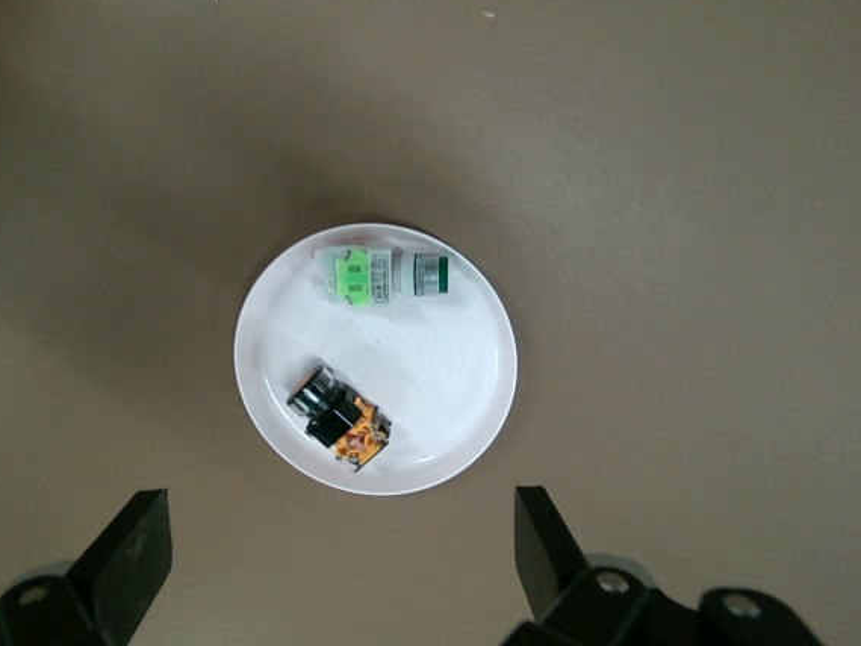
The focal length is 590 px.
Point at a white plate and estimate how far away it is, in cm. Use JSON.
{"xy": [435, 359], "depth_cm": 38.8}
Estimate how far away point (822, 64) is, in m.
0.331
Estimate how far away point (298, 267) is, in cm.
38.2
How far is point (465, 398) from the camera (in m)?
0.390
